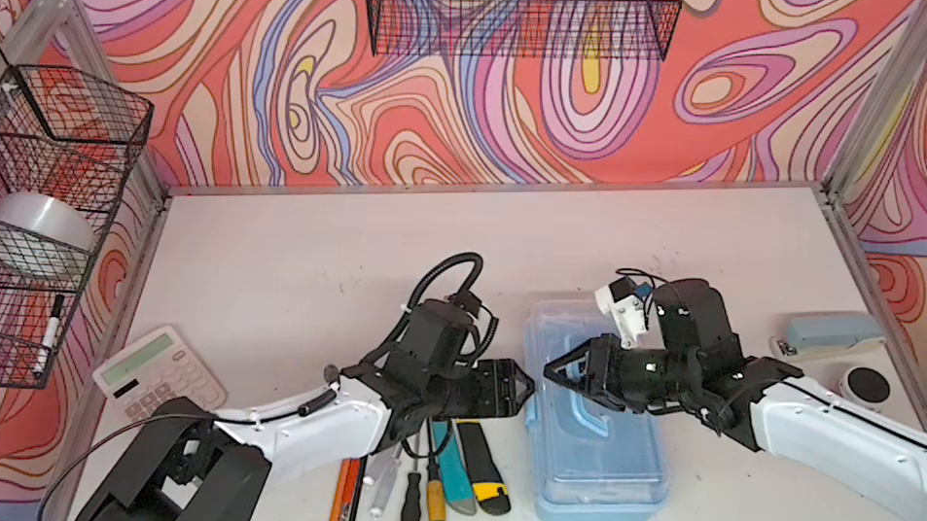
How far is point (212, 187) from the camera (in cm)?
127.4
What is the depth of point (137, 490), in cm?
47.6
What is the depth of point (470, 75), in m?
1.117
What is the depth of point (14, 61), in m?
0.838
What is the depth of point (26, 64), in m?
0.831
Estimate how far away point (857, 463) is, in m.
0.537
